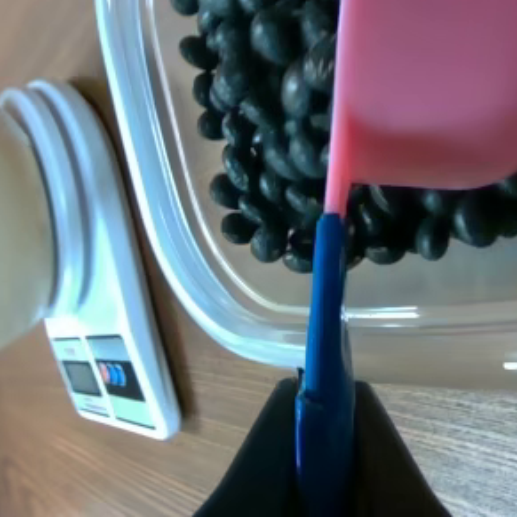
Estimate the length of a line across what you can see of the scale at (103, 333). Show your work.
Real size ~ 21.1 cm
Edges: (41, 80), (126, 428)
Size in pixels = sqrt((126 - 41)**2 + (428 - 80)**2) = 358 px
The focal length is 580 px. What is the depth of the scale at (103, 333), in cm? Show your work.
Depth = focal length * real size / size in pixels = 580 * 21.1 / 358 = 34.2 cm
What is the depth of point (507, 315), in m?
0.15
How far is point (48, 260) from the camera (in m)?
0.30
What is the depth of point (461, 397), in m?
0.17
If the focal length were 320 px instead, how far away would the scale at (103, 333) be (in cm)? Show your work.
Depth = focal length * real size / size in pixels = 320 * 21.1 / 358 = 18.9 cm
